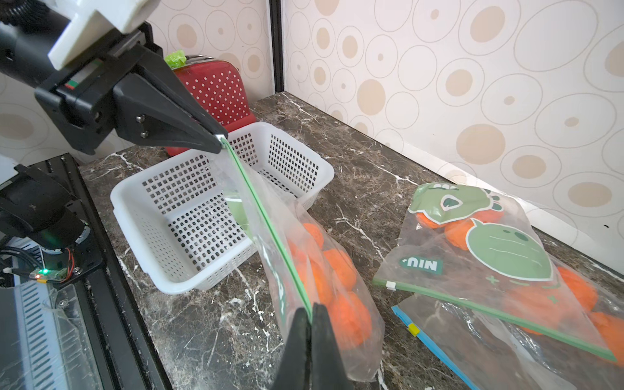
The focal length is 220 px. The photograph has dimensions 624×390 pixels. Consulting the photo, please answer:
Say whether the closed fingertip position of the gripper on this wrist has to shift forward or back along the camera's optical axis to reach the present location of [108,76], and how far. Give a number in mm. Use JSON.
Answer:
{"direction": "forward", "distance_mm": 57}

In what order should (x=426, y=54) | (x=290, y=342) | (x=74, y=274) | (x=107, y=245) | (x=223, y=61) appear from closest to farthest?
(x=290, y=342), (x=74, y=274), (x=107, y=245), (x=426, y=54), (x=223, y=61)

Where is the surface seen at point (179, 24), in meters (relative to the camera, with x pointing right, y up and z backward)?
(-0.377, 0.451, -0.621)

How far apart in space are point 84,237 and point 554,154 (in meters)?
0.980

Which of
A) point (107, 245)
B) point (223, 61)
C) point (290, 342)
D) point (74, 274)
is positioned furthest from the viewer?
point (223, 61)

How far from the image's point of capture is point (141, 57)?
168 mm

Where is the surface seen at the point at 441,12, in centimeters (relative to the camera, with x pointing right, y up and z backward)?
(29.7, 38.6, -49.6)

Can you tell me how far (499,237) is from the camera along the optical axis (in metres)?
0.354

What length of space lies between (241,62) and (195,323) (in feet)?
2.625

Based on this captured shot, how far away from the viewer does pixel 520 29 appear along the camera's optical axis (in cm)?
42.7

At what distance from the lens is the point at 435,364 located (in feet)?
1.086

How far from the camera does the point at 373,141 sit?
2.349ft

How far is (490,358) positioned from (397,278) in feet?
0.580

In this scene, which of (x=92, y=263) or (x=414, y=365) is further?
(x=92, y=263)

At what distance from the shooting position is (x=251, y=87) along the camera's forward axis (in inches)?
34.84

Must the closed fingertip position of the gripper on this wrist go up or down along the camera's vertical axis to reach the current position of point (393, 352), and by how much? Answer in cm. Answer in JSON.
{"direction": "down", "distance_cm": 17.9}

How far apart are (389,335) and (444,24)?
2.048 feet

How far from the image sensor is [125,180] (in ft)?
1.291

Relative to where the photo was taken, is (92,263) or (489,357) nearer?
(489,357)

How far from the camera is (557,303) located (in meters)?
0.275

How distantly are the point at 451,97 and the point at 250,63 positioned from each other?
69.7 centimetres

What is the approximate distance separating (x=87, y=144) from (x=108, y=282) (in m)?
0.341

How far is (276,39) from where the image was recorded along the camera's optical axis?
837 millimetres

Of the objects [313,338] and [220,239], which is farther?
[220,239]

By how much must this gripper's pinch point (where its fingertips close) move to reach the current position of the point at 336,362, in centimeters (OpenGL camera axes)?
(0.7, 0.4, 3.0)

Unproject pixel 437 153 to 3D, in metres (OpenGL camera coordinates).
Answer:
(0.375, 0.113, -0.649)

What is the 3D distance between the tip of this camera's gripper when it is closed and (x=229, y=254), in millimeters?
255
